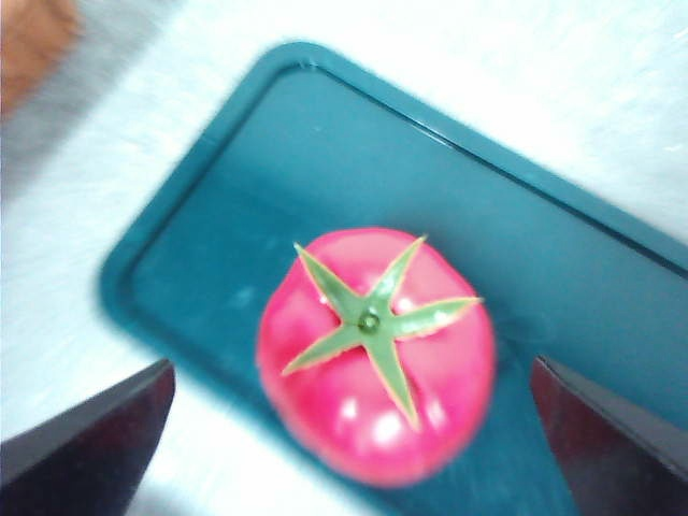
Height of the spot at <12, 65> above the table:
2.3 centimetres
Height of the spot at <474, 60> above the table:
0.0 centimetres
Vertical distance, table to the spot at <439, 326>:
6.9 centimetres
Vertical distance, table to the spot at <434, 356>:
6.7 centimetres
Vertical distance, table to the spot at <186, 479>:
0.0 centimetres
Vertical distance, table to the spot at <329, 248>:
6.4 centimetres
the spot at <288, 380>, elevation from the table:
6.4 centimetres
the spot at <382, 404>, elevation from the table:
6.9 centimetres
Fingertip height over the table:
8.3 centimetres
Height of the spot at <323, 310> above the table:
6.7 centimetres
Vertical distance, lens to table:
20.9 centimetres
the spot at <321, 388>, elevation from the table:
6.7 centimetres
